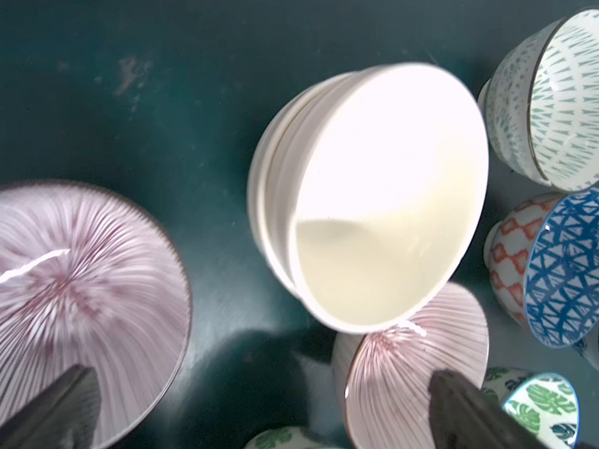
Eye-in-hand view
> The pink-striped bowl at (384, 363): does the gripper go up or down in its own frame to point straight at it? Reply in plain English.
To aim directly at the pink-striped bowl at (384, 363), the end effector must shift, in its own frame, down.
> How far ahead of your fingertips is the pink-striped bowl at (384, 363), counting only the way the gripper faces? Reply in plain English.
The pink-striped bowl at (384, 363) lies ahead of the gripper tips, along the gripper axis, by 10.0 cm.
